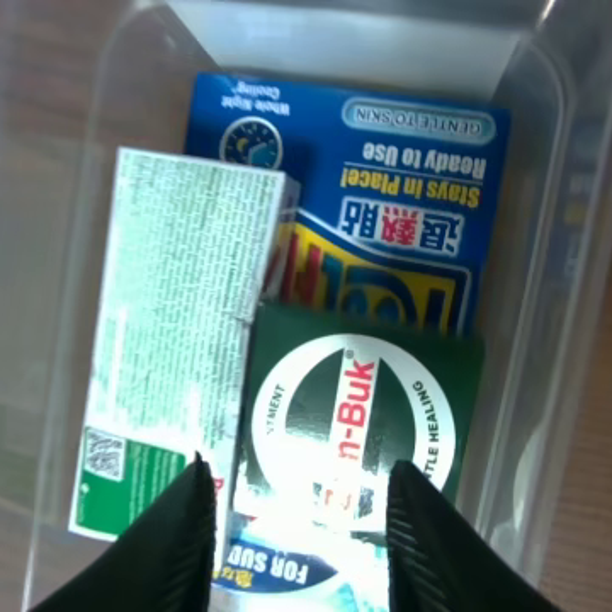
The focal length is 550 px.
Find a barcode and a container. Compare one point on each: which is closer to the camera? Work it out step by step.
Barcode: pixel (104, 449), depth ≈ 16.0 cm
Container: pixel (96, 62), depth ≈ 21.9 cm
Depths: 16.0 < 21.9
Closer to the camera: barcode
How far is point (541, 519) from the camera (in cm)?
19.7
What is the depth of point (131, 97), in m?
0.217
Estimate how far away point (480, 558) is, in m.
0.063
